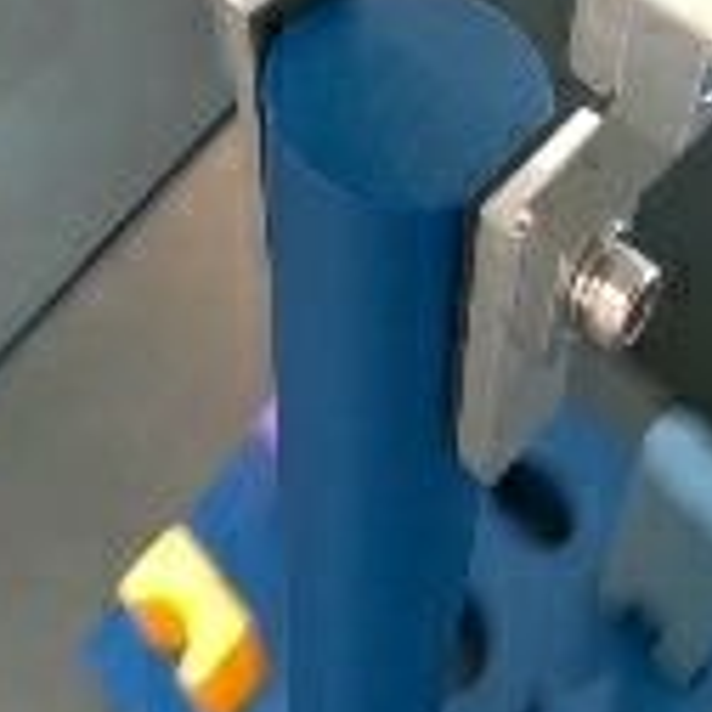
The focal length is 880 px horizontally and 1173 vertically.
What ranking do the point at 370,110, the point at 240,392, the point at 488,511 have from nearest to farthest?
the point at 370,110
the point at 488,511
the point at 240,392

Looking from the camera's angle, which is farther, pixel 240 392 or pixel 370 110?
pixel 240 392

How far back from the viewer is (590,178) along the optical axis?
0.111 meters

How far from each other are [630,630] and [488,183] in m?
0.311

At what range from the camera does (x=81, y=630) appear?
459mm

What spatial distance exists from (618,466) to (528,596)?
0.221 ft

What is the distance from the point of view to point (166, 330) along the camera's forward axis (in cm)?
53.1

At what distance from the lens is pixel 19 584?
0.471 metres

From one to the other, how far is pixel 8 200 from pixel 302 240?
458 millimetres

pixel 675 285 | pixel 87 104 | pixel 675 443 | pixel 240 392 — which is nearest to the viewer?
pixel 675 443

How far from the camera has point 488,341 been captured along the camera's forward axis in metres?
0.119

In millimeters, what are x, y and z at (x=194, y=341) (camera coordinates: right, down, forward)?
(-95, -5, 526)

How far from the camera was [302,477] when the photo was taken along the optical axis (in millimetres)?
150

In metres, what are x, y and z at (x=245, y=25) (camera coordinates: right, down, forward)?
(-0.016, -0.036, 0.132)

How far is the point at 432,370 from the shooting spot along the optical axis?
0.130m

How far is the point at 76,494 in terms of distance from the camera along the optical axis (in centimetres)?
49.1

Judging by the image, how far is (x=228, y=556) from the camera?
415mm

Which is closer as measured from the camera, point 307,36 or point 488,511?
point 307,36

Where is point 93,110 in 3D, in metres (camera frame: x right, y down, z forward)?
(-0.161, -0.112, 0.554)

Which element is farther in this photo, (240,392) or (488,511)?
(240,392)

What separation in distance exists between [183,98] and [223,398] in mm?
161

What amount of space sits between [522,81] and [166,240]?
0.453 m
